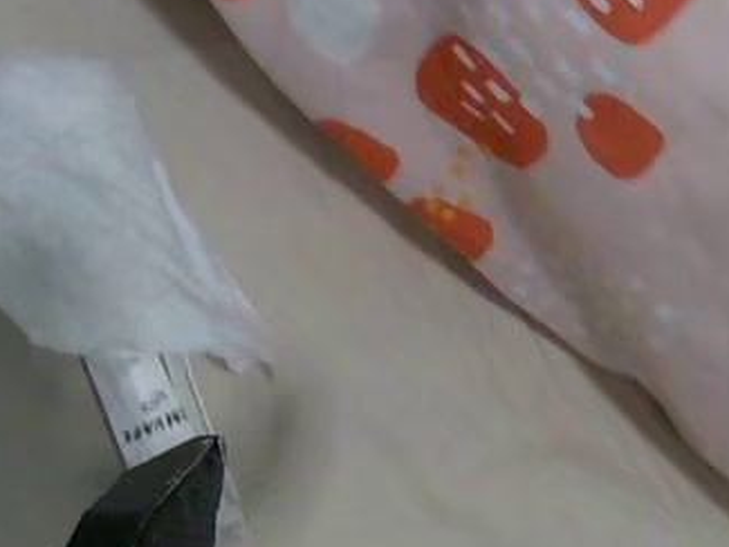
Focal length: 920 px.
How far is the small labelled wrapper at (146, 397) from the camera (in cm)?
25.9
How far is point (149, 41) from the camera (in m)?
0.29
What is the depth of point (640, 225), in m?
0.29
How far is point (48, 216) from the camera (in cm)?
25.2
